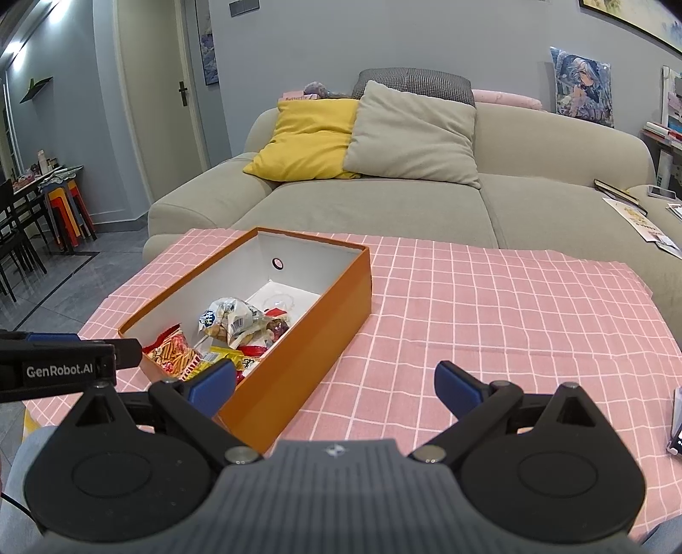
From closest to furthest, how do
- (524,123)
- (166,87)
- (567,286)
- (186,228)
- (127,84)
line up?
(567,286) < (186,228) < (524,123) < (127,84) < (166,87)

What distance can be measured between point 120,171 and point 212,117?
1.061 metres

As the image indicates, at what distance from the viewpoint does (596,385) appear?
0.316 metres

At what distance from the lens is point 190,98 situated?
7.675 feet

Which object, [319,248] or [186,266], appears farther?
[186,266]

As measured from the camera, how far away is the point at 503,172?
106.2 cm

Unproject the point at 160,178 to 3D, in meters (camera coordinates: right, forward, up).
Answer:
(-1.464, 2.246, 0.906)

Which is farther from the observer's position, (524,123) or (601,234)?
(524,123)

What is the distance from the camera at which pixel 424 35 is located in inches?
40.50

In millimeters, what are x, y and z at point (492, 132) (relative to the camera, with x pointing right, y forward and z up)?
(602, 1029, 605)

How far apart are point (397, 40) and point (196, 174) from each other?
7.443 ft

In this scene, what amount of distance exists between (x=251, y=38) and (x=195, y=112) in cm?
158.4

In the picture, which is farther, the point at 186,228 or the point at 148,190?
the point at 148,190

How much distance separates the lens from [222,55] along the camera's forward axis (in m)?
1.277

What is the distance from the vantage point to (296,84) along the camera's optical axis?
1309mm

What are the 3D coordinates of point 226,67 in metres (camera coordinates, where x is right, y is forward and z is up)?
(-0.581, 1.314, 1.165)

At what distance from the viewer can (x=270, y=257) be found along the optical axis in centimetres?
55.1

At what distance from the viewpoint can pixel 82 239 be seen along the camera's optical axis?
2049mm

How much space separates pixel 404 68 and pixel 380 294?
44.03 inches

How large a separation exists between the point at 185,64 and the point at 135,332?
2.969 metres

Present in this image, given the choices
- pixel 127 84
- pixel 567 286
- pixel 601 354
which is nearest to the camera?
pixel 601 354

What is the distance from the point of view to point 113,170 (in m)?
1.822

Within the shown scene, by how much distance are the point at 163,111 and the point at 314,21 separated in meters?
1.715
